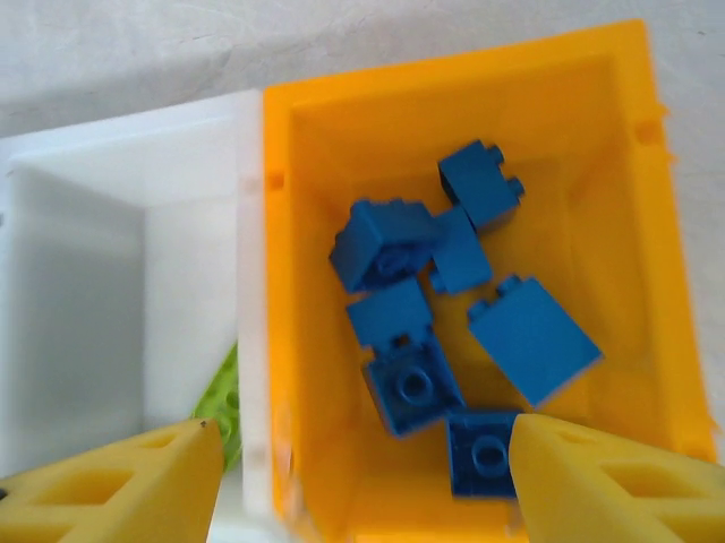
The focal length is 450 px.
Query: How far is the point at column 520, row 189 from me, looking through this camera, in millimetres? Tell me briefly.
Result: 177mm from the camera.
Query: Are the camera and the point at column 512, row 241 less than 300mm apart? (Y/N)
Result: Y
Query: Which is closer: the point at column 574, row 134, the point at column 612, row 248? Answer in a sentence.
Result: The point at column 612, row 248 is in front.
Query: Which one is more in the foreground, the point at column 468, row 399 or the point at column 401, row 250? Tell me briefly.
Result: The point at column 401, row 250.
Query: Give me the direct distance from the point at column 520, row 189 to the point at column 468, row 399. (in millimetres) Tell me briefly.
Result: Roughly 94mm.
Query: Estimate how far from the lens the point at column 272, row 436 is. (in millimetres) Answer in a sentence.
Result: The camera is 139mm from the point at column 272, row 436.
